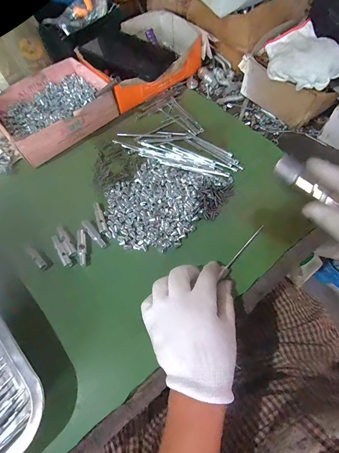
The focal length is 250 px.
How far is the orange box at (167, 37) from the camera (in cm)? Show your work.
Edges: (91, 69), (183, 18)
Actual size ≈ 19.6 cm
Size in pixels = √((183 − 91)² + (69 − 18)²) = 105 px
Depth = focal length × actual size ÷ size in pixels = 250 × 19.6 ÷ 105 = 46.7 cm
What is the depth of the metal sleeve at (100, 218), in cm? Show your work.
Edges: (95, 203), (103, 232)
Actual size ≈ 4.4 cm
Size in pixels = √((103 − 95)² + (232 − 203)²) = 30 px
Depth = focal length × actual size ÷ size in pixels = 250 × 4.4 ÷ 30 = 36.7 cm
